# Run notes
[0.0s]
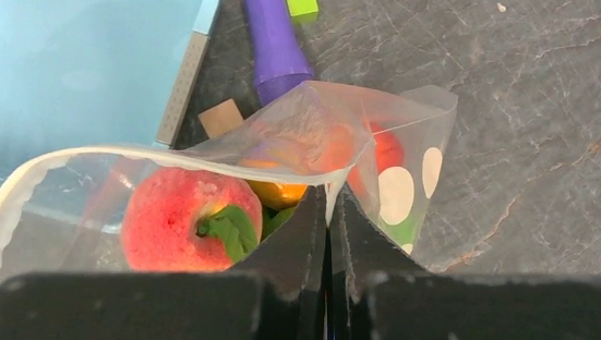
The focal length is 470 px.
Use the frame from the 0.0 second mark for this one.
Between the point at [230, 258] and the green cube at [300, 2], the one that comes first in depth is the point at [230, 258].
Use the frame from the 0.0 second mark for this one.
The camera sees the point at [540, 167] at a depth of 16 inches.
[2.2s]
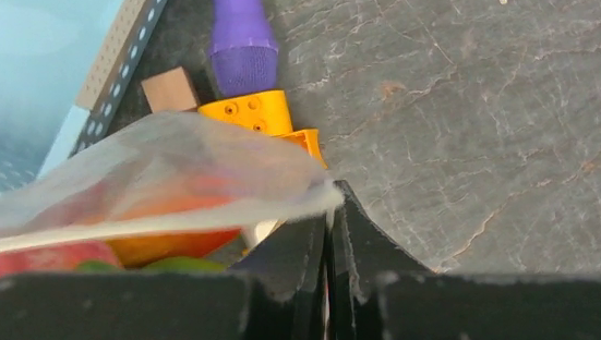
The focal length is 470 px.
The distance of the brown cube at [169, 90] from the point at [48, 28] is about 4 inches.
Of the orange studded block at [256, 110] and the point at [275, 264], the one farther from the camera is the orange studded block at [256, 110].
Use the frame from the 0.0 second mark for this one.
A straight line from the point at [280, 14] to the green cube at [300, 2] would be 1 inch long.
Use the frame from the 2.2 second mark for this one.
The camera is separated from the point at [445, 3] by 15 inches.
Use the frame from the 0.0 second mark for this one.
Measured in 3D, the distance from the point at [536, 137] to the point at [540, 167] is 1 inch.
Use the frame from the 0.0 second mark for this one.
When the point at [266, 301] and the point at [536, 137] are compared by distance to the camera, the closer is the point at [266, 301].
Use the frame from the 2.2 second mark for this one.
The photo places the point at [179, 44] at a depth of 14 inches.
